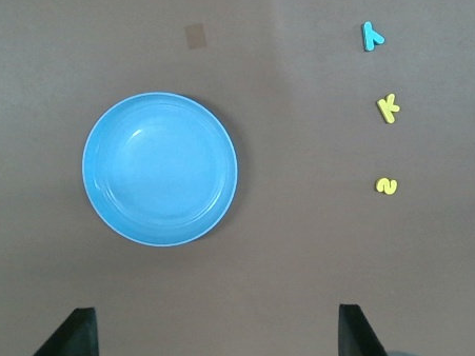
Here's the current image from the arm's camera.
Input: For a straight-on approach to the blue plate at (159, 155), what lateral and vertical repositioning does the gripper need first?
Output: 10 cm to the left, then 3 cm up
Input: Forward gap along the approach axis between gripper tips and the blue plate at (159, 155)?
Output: 37 cm
